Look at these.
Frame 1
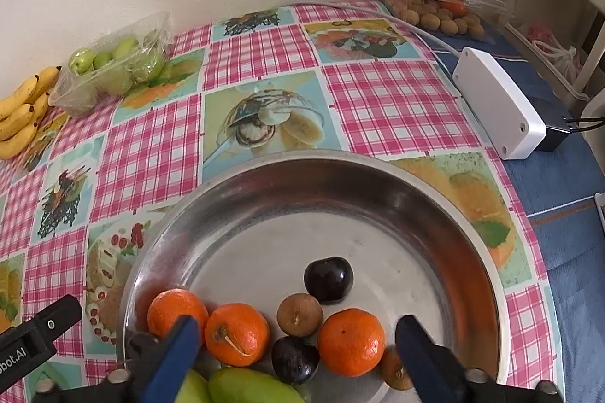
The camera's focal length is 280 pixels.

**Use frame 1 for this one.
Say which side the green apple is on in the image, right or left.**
left

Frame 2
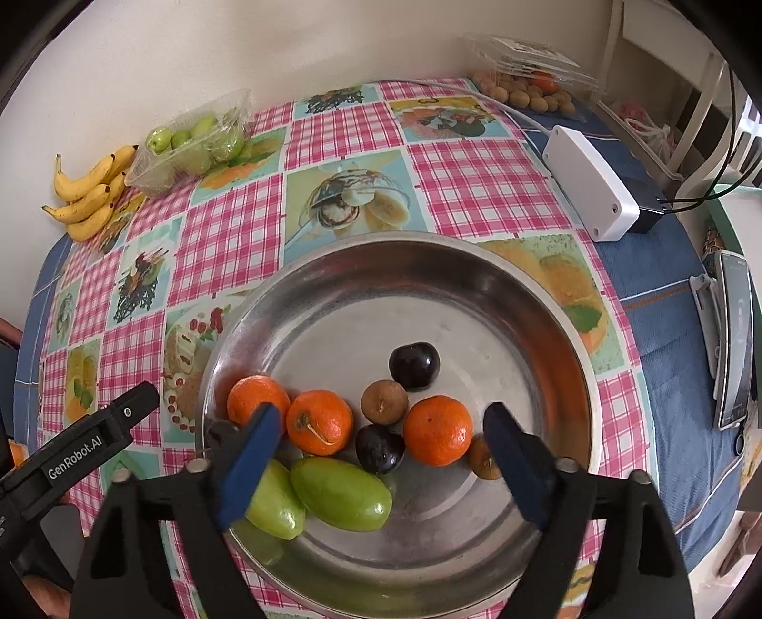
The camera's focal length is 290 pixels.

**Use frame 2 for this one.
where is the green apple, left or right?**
left

